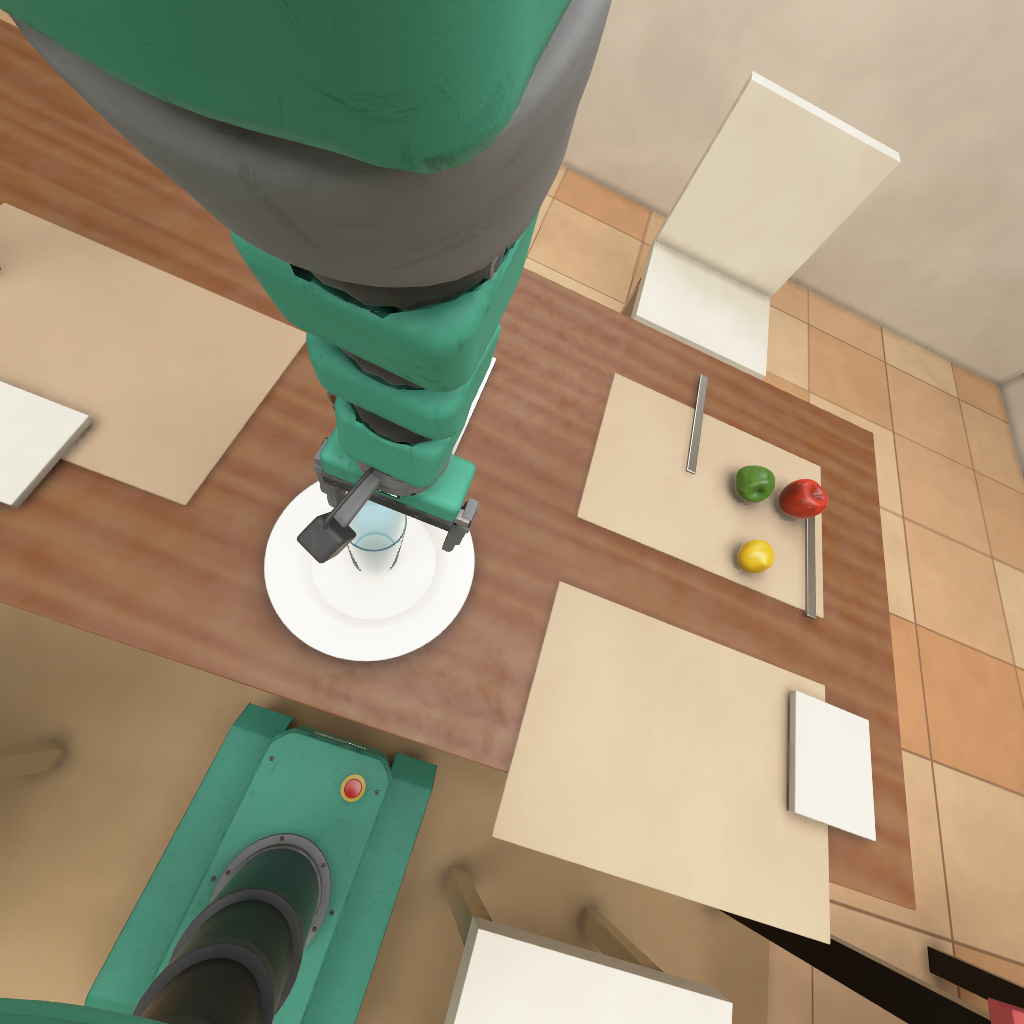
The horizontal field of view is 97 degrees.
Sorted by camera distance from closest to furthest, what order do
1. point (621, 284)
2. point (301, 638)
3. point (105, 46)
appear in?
point (105, 46) → point (301, 638) → point (621, 284)

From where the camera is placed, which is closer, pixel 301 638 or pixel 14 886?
pixel 301 638

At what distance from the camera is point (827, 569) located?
807mm

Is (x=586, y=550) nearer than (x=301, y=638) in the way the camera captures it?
No

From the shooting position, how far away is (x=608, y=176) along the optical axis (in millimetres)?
2369

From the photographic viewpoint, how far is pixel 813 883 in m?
0.59

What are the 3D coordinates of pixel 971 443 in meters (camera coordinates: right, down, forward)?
(2.443, -0.364, 2.396)

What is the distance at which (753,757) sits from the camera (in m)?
0.63

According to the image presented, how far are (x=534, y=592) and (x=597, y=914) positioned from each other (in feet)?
3.29

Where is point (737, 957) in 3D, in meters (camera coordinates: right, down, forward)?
(0.588, 1.163, 1.176)

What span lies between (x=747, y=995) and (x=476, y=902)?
0.84 m

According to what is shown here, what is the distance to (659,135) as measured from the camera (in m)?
2.16

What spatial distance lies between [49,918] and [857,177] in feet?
8.43

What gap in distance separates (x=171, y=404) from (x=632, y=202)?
261.6 centimetres

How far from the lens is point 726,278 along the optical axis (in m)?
1.57

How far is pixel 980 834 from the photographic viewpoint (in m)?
1.52

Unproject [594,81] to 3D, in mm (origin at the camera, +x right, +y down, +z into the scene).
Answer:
(378, -1970, 2063)

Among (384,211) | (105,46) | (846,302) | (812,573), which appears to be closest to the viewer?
(105,46)

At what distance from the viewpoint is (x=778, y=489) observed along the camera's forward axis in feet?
2.77

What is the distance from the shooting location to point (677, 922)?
117.1 cm

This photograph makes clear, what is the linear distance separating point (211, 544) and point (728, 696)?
0.73m

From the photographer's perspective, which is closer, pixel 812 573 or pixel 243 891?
pixel 243 891

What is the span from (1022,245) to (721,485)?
2.69 metres
